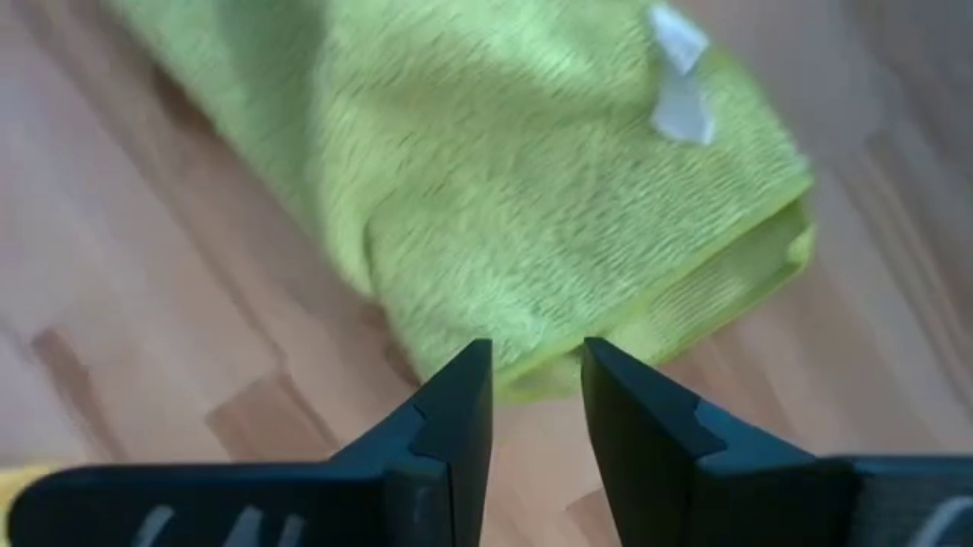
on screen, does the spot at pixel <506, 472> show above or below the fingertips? In the camera image, the spot at pixel <506, 472> is below the fingertips.
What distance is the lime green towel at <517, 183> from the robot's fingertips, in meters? Distance is 0.079 meters.
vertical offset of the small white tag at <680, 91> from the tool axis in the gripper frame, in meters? It's 0.056 meters up in the gripper's frame.
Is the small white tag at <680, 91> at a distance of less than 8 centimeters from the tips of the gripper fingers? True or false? False.
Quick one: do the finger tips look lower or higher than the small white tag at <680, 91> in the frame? In the frame, the finger tips appear lower than the small white tag at <680, 91>.
